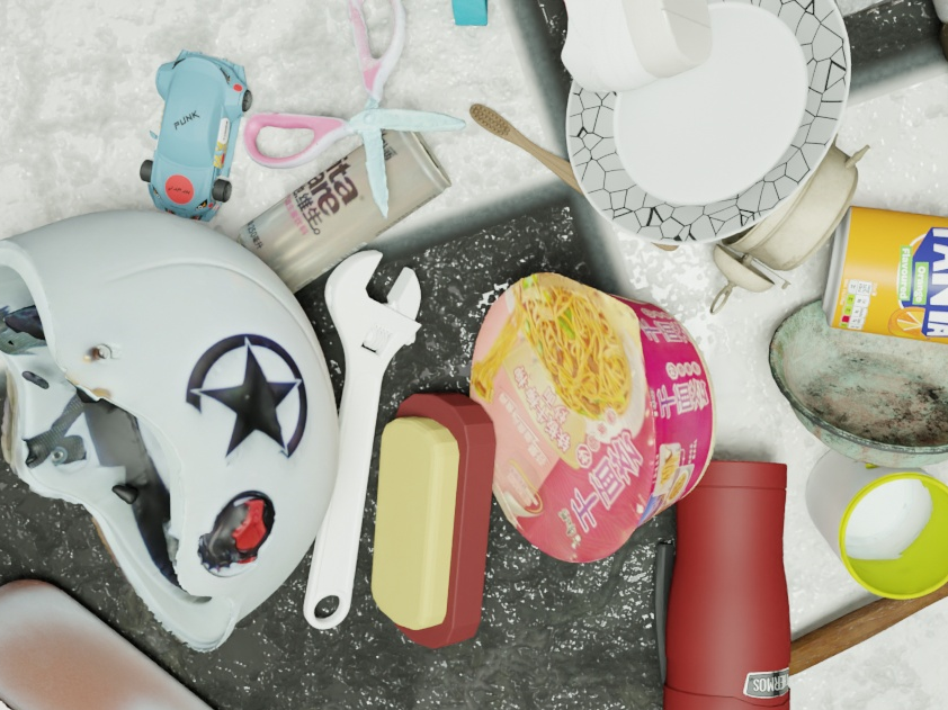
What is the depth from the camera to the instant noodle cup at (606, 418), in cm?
65.3
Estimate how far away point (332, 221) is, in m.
0.646
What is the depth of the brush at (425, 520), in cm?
69.6
